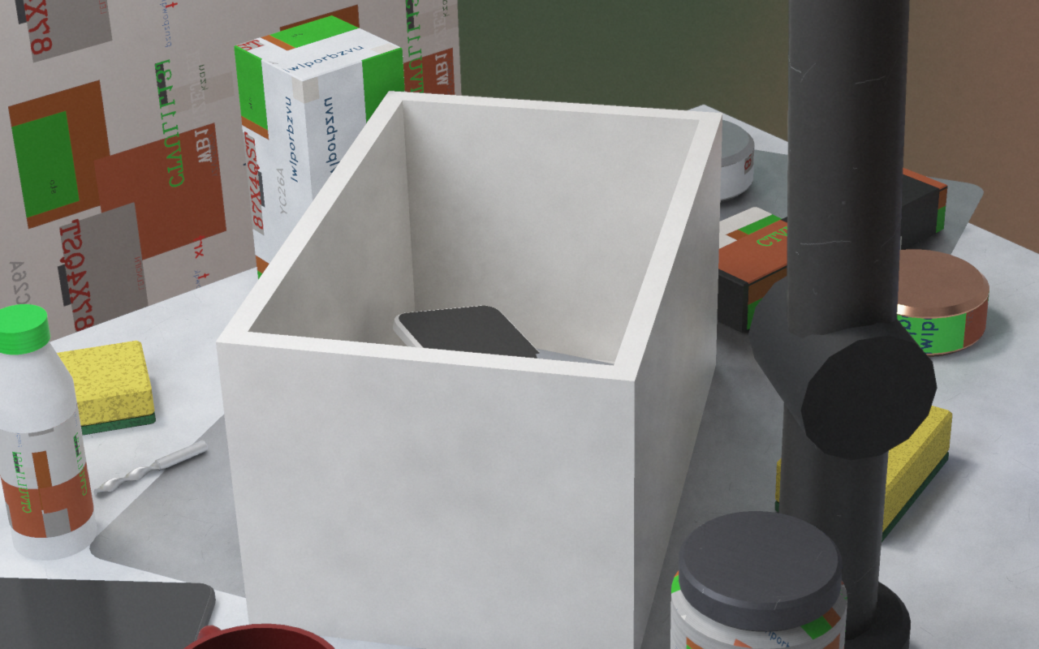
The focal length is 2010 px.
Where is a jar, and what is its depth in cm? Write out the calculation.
Position in the image: (758, 586)
Edge pixels: (674, 580), (841, 580)
Size in the image = 841 - 674 = 167 px
Actual size: about 7.0 cm
Distance = focal length * actual size / size in the image = 2010 * 7.0 / 167 = 84.3 cm
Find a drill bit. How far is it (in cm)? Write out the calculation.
Position in the image: (154, 466)
Edge pixels: (94, 492), (206, 444)
Size in the image = sqrt((206 - 94)^2 + (492 - 444)^2) = 122 px
Actual size: about 7.2 cm
Distance = focal length * actual size / size in the image = 2010 * 7.2 / 122 = 118.6 cm
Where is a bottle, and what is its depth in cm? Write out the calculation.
Position in the image: (40, 442)
Edge pixels: (17, 305), (57, 559)
Size in the image = sqrt((57 - 17)^2 + (559 - 305)^2) = 257 px
Actual size: about 14.3 cm
Distance = focal length * actual size / size in the image = 2010 * 14.3 / 257 = 111.8 cm
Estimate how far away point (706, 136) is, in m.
1.13
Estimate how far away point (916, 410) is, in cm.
88.7
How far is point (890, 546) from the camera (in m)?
1.08
